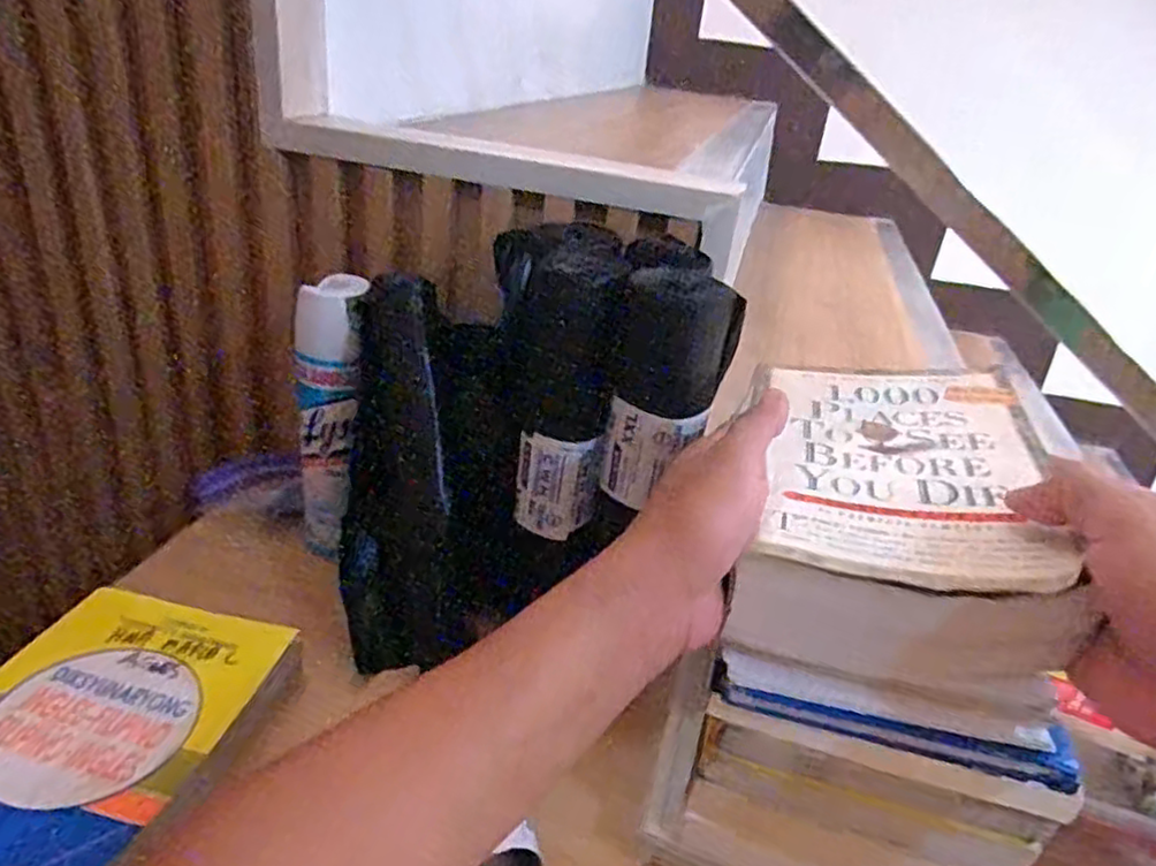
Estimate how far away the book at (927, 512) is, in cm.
36.3
